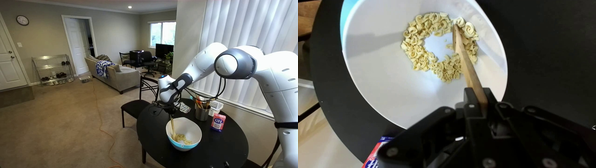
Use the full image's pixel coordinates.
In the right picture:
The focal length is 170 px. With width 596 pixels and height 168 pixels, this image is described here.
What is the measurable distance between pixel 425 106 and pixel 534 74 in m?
0.29

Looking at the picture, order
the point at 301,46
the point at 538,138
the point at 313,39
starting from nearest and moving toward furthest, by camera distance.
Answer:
the point at 538,138 < the point at 313,39 < the point at 301,46

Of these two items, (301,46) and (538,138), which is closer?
(538,138)

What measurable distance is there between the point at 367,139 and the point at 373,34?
1.738ft

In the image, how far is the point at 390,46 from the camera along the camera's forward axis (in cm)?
37.7

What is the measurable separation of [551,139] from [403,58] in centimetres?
37.7

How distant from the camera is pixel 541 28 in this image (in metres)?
0.37

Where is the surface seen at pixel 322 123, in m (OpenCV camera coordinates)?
(-0.913, 0.287, 1.247)

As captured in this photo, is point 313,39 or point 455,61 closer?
point 455,61

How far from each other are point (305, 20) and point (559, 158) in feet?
6.05

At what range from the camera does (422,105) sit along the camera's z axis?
0.45m

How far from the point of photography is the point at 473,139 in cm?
8.7

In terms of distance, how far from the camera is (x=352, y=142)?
28.50 inches

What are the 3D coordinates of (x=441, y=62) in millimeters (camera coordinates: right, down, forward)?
(-17, -54, 427)

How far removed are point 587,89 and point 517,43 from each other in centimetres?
21.2

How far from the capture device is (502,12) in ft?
1.21

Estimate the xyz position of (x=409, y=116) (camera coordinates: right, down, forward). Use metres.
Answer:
(-0.096, 0.078, 0.418)

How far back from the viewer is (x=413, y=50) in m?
0.42

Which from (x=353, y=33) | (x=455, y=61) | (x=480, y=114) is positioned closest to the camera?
(x=480, y=114)

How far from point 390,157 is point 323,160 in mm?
1259

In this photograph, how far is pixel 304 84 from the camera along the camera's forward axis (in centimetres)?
163.6

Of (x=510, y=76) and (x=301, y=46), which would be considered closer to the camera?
(x=510, y=76)

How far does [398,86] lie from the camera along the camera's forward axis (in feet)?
1.42
